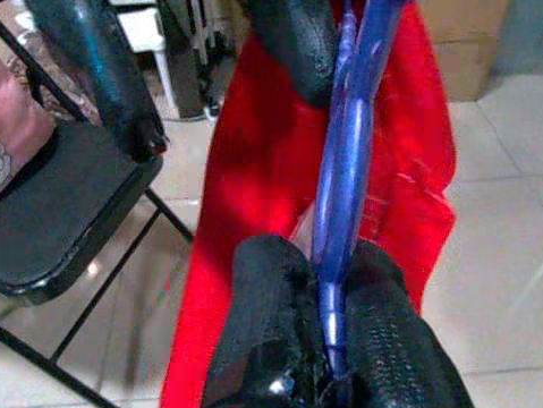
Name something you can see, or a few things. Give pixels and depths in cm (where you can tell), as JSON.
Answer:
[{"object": "black folding chair", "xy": [30, 218]}, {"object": "blue stem", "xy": [346, 207], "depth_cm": 7.7}]

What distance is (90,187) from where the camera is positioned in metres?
0.810

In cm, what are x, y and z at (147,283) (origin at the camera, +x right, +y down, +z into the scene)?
(-30.4, 19.8, 113.0)

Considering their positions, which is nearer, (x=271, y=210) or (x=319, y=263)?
(x=319, y=263)

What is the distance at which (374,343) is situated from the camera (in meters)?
0.063

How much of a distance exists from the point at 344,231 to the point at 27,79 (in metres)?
1.009

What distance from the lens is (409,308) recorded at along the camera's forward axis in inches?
2.80

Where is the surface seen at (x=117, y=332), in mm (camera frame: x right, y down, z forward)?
(-350, 294, 1041)

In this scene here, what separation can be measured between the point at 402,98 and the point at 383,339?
0.096 m

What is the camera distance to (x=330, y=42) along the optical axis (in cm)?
10.9

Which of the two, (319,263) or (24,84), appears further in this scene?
(24,84)

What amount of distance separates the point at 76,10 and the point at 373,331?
81 mm

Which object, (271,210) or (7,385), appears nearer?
(271,210)

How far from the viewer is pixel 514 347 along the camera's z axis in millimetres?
910

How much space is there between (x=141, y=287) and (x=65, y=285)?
0.419m

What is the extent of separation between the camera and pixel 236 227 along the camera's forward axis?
156 millimetres

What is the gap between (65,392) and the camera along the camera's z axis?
95.1cm

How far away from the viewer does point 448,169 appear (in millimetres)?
146
